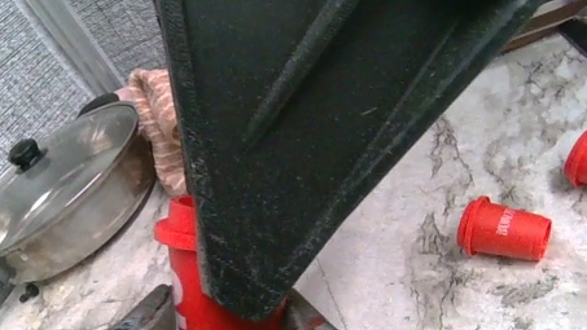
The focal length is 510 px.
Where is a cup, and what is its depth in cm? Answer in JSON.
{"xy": [493, 228], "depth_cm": 28.7}
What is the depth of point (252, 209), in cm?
9.8
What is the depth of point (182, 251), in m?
0.116
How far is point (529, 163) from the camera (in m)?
0.344
